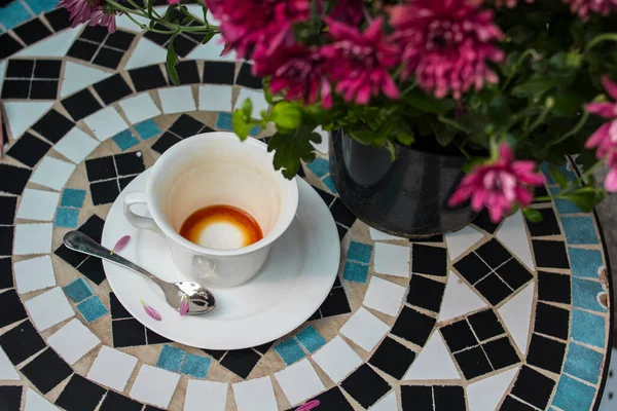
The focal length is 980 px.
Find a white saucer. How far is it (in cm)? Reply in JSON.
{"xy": [239, 304], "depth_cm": 64.4}
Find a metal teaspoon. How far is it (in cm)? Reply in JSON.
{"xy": [169, 289], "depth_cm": 64.0}
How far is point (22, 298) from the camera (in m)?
0.653
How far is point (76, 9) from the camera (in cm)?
59.0
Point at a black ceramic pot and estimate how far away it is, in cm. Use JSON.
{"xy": [398, 187], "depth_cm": 63.8}
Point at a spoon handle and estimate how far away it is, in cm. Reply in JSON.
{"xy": [105, 254], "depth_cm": 64.6}
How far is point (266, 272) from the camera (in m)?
0.658
